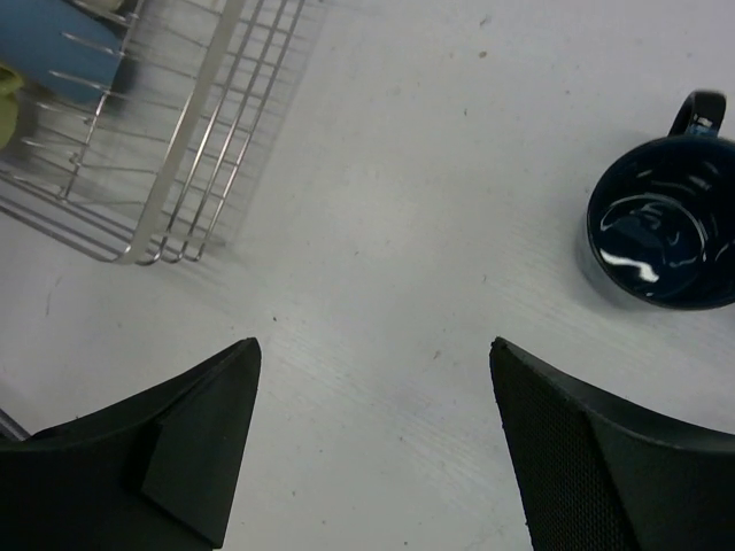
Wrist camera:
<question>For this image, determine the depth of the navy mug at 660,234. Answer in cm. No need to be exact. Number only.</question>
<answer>29</answer>
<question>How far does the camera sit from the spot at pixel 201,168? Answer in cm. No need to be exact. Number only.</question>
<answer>41</answer>
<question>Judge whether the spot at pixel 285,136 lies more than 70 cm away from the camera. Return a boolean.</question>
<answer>false</answer>
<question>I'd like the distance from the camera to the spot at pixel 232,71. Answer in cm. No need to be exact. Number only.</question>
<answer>40</answer>
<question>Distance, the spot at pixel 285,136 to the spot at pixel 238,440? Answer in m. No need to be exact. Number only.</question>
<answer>0.32</answer>
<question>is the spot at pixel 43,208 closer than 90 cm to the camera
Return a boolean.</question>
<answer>true</answer>
